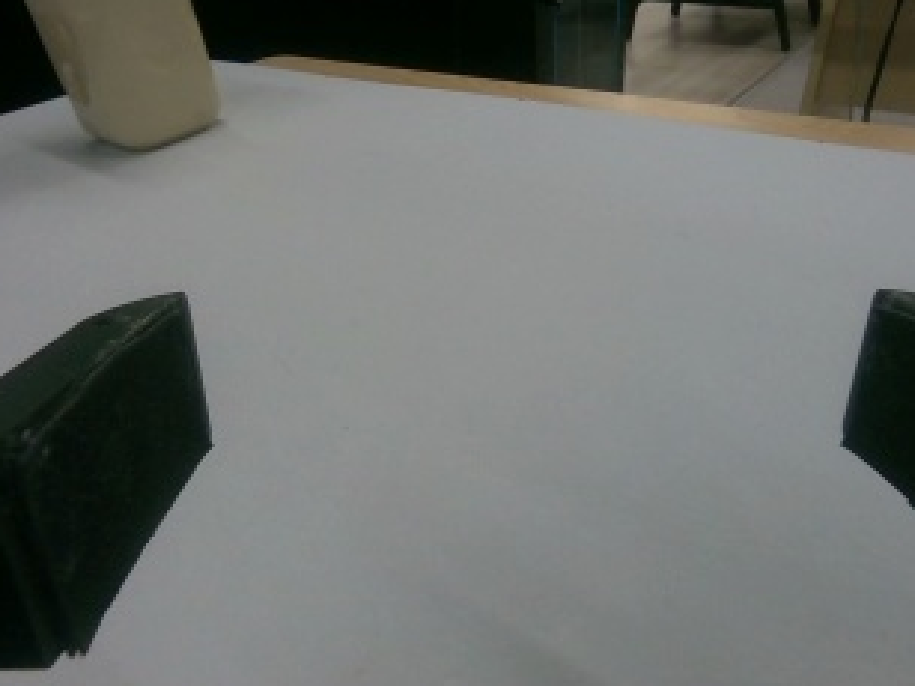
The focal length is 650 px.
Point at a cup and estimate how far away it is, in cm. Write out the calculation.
Location: (117, 25)
Edges: (58, 69), (194, 24)
Apparent span = √((194 − 58)² + (69 − 24)²) = 143 px
Real span ≈ 9.2 cm
Depth = focal length × real span ÷ apparent span = 650 × 9.2 ÷ 143 = 41.8 cm
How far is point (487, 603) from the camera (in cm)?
15.8
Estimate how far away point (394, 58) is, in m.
1.48
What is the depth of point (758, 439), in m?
0.19
